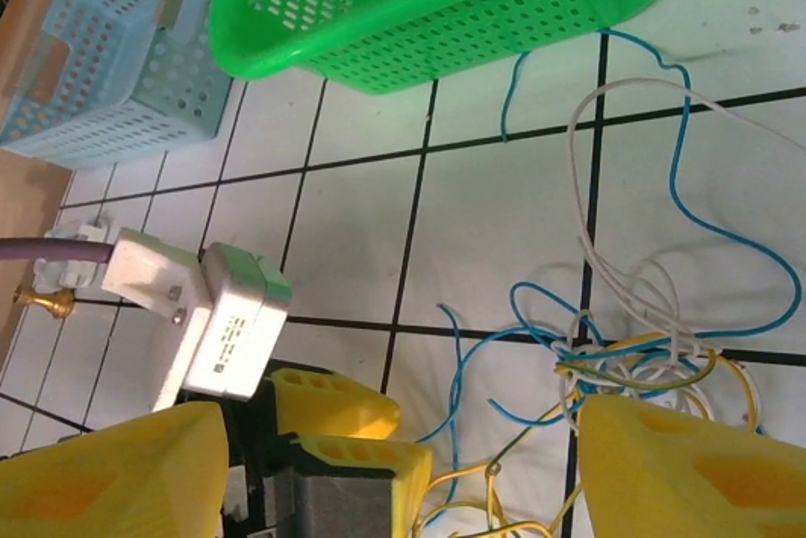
Input: If I push the light blue basket seen at (155, 94) from its left side, will it move away from the centre or toward the centre of the photo?
[A] toward the centre [B] away from the centre
Output: A
Input: Would a gripper entering from the left border of the photo reach the light blue basket seen at (155, 94) sooner than one entering from the right border?
[A] no [B] yes
Output: B
